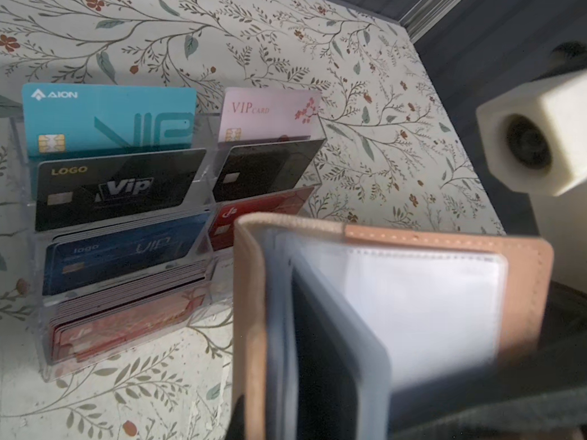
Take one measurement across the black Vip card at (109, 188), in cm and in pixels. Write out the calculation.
Actual size ≈ 8.3 cm
Edge pixels: (36, 196), (192, 181)
Size in the image = √((192 - 36)² + (196 - 181)²) = 157 px
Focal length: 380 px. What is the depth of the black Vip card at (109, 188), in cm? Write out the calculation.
Distance from the camera = focal length × actual size / size in the image = 380 × 8.3 / 157 = 20.1 cm
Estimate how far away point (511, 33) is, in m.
0.64
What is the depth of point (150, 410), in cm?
24.0
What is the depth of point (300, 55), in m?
0.49
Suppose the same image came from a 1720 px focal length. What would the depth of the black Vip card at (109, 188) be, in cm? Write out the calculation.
Distance from the camera = focal length × actual size / size in the image = 1720 × 8.3 / 157 = 90.9 cm
